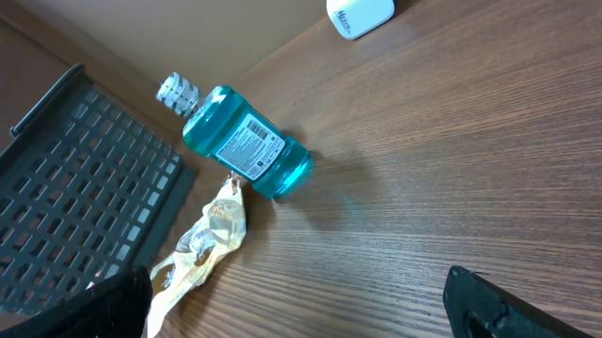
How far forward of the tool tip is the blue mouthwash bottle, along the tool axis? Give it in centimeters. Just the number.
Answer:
23.1
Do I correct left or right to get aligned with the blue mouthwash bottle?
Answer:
left
